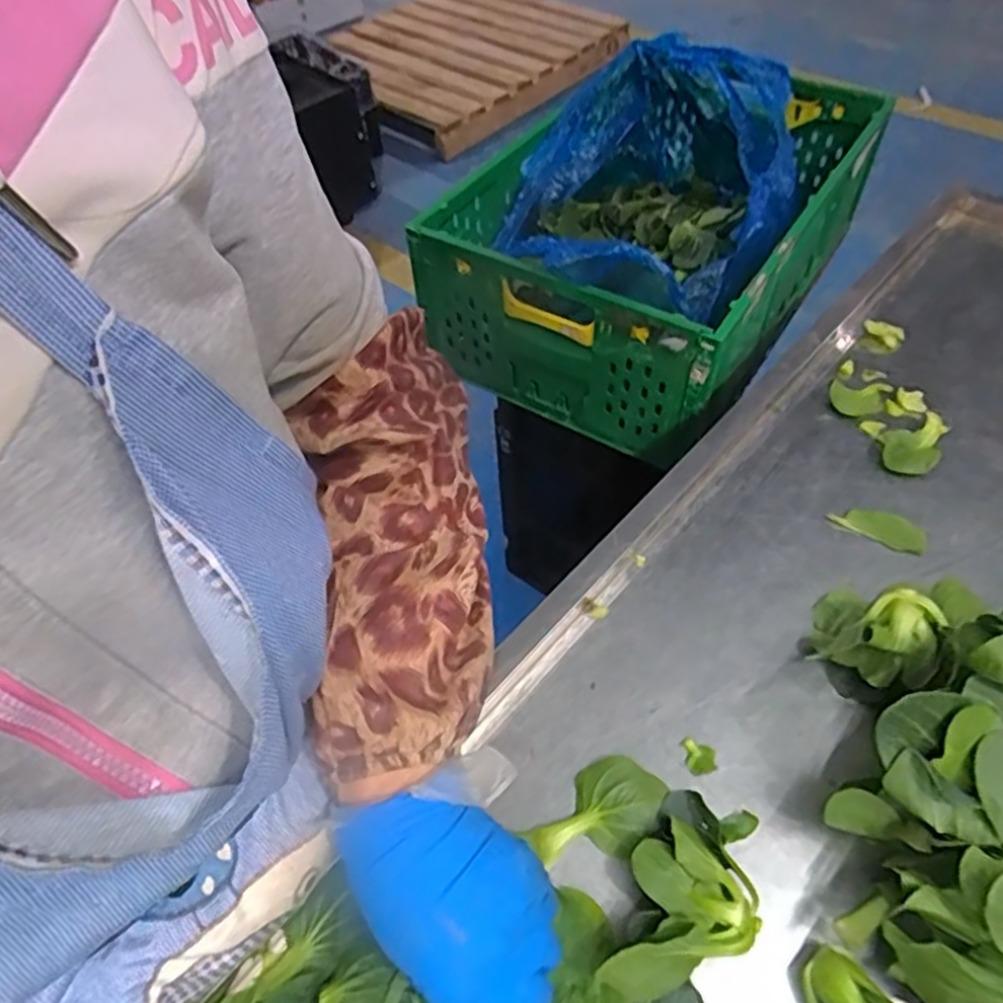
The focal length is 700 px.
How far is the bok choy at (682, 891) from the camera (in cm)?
35.6
